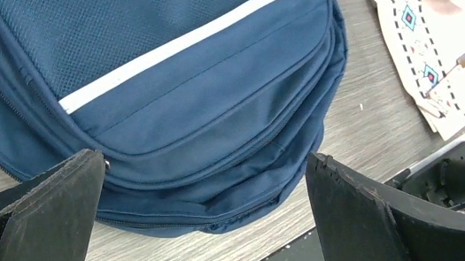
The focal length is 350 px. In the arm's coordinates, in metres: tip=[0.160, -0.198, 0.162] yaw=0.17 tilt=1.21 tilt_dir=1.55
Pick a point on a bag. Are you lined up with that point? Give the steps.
Bag: pixel (167, 38)
Where the gripper would land if it went straight down: (146, 182)
Gap right in the picture ≈ 0.001 m
Gap up in the picture ≈ 0.087 m
Picture right, in the arm's axes = (cos(yaw), sin(yaw)) = (cos(0.17), sin(0.17)) = (0.986, 0.169)
Picture up, in the arm's axes = (-sin(yaw), cos(yaw)) = (-0.169, 0.986)
Move = gap right × picture right + gap up × picture up = 0.001 × (0.986, 0.169) + 0.087 × (-0.169, 0.986) = (-0.014, 0.086) m
New position = tip + move = (0.160, -0.198) + (-0.014, 0.086) = (0.146, -0.112) m
Distance to move = √((-0.014)² + 0.086²) = 0.087 m
Lined up (within 0.02 m)? 0.087 ≥ 0.02, so no
